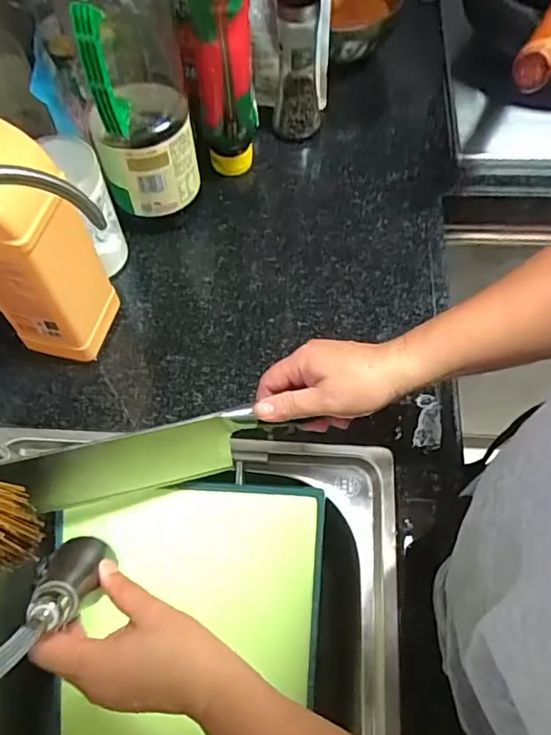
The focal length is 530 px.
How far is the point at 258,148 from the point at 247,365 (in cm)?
34.6

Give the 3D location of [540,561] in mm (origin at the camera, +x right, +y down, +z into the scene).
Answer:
(128, 97, 247)

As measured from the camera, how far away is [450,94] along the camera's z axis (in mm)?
787

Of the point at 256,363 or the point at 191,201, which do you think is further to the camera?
the point at 191,201

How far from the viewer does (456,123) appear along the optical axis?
2.522ft

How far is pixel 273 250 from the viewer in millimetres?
665

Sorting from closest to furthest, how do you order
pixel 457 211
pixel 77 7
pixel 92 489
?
1. pixel 92 489
2. pixel 77 7
3. pixel 457 211

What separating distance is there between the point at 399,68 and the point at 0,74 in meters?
0.510

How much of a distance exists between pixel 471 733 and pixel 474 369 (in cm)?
25.4

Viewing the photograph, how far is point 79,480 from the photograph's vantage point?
1.429 ft

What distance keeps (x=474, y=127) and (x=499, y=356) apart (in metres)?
0.492

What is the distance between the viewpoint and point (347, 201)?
2.313ft

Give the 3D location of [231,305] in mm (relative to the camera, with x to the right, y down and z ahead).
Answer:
(-51, -60, 623)

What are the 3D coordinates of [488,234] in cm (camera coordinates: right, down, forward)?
(28.7, -16.5, 77.4)

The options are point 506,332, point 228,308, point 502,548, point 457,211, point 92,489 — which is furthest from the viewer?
point 457,211

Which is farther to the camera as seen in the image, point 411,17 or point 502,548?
point 411,17

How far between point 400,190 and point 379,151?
66 millimetres

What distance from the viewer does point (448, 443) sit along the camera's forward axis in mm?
548

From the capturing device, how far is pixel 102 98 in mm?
548

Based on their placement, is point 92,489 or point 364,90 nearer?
point 92,489

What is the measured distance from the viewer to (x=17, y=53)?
622 mm

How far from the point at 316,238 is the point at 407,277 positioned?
0.119 metres

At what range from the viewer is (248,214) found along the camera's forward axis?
69.1 cm
